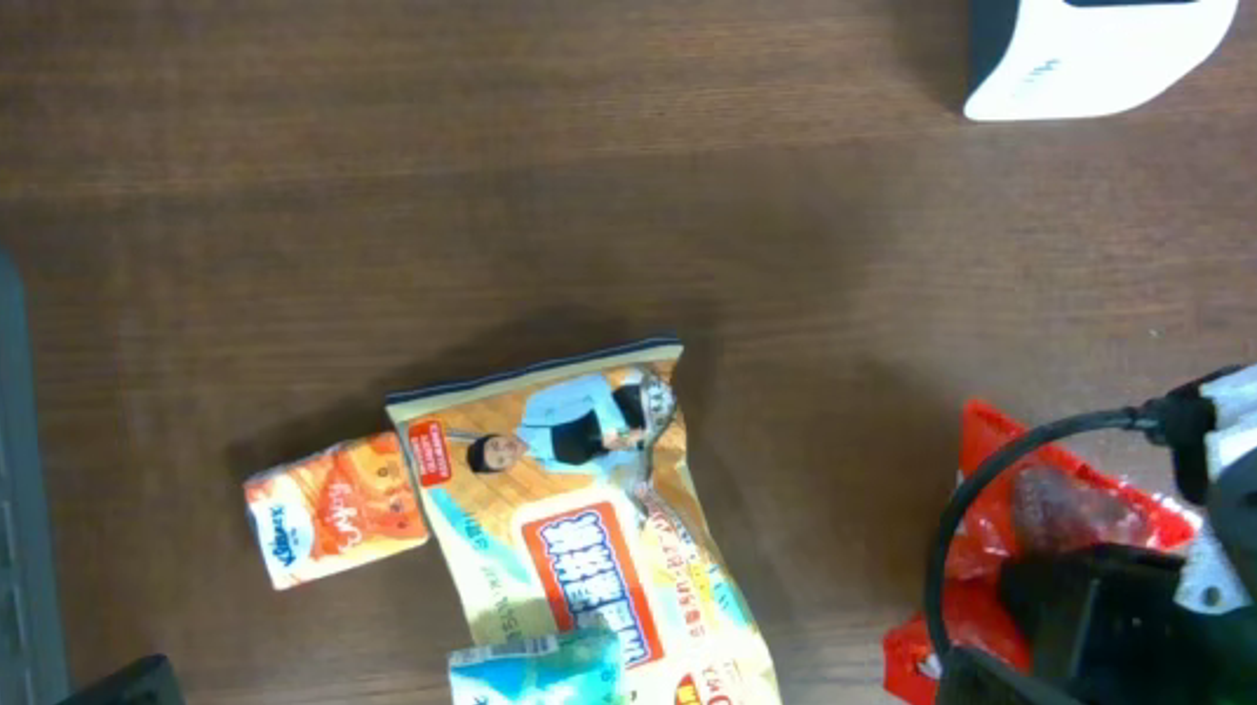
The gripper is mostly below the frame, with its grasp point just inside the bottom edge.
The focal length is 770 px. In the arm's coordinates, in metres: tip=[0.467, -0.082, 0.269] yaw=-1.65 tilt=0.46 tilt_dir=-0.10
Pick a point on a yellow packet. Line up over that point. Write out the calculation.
Yellow packet: pixel (546, 445)
Spot straight below the gripper: (555, 507)
Gap right in the image ~ -0.004 m
Gap up in the image ~ 0.027 m
Image right, in the arm's axes = (cos(yaw), sin(yaw)) = (cos(-1.65), sin(-1.65)) = (-0.079, -0.997)
Image up, in the arm's axes = (-sin(yaw), cos(yaw)) = (0.997, -0.079)
Move = gap right * image right + gap up * image up = -0.004 * (-0.079, -0.997) + 0.027 * (0.997, -0.079) = (0.027, 0.002) m
Target = tip + move = (0.467, -0.082) + (0.027, 0.002) = (0.494, -0.080) m
Length of the move = sqrt(0.027**2 + 0.002**2) = 0.027 m
Lined up before moving (within 0.02 m)? 0.027 >= 0.02, so no
